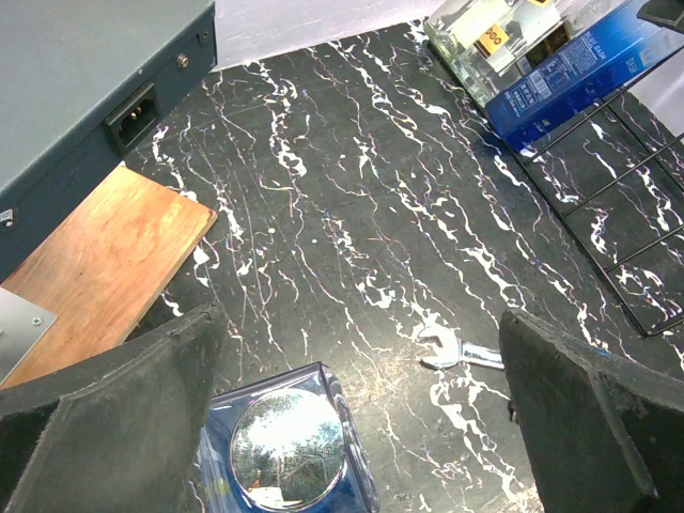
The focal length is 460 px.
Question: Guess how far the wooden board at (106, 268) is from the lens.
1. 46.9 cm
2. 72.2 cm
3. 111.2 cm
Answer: 1

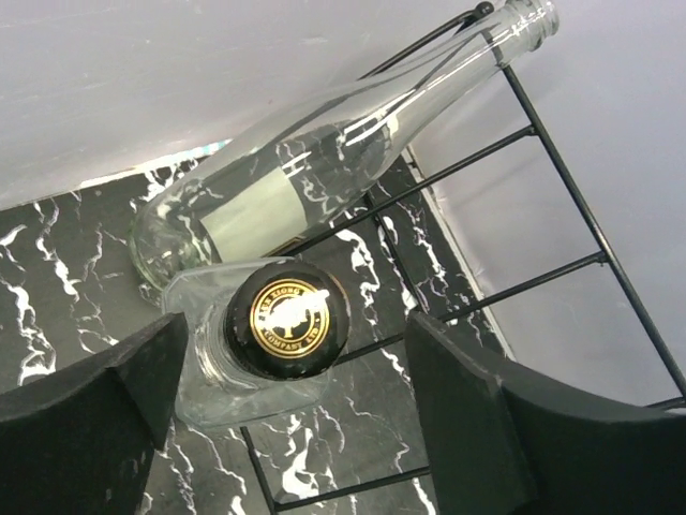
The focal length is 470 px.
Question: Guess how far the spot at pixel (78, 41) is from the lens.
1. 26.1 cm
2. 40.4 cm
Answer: 1

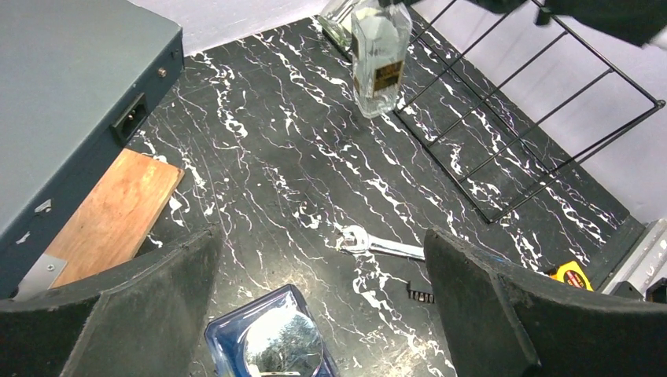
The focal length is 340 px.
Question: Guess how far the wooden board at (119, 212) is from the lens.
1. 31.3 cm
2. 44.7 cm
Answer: 2

